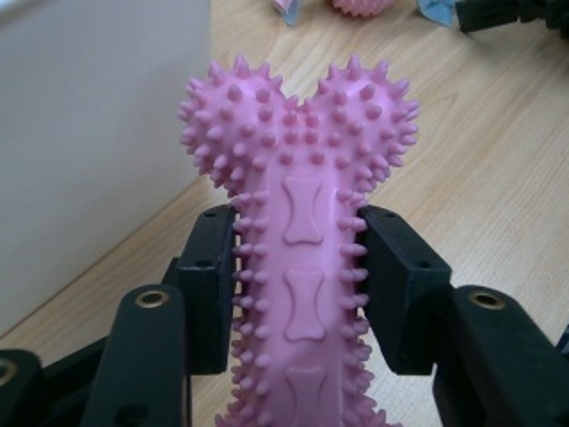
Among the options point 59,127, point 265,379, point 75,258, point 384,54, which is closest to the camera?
point 265,379

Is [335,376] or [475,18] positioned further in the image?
[475,18]

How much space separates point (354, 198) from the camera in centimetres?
8.1

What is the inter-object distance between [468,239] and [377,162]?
0.179m

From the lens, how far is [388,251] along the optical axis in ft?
0.250

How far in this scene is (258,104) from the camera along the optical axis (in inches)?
3.15

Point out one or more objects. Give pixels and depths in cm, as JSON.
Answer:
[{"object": "pink spiky bone toy", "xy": [299, 221], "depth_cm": 7.7}]

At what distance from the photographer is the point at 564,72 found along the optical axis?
309 millimetres

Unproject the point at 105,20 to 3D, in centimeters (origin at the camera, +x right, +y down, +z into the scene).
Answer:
(-4.6, -4.9, 9.5)

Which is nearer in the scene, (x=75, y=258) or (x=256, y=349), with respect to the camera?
(x=256, y=349)

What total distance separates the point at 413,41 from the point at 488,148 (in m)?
0.099

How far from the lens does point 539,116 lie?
286 millimetres

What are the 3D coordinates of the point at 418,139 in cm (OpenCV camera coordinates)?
(8.8, -4.9, 26.0)

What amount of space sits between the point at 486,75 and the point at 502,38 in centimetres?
4.7

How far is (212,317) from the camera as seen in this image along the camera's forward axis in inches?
2.81

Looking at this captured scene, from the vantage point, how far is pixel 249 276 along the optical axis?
3.03 inches

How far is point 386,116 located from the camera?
0.083 meters
